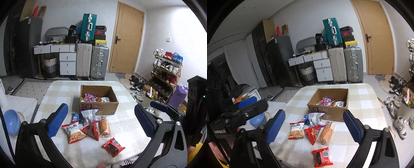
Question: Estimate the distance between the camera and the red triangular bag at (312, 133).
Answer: 32.5 centimetres.

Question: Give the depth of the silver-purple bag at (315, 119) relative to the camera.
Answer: 38.5 centimetres.

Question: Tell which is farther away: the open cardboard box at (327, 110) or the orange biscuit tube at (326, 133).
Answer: The open cardboard box.

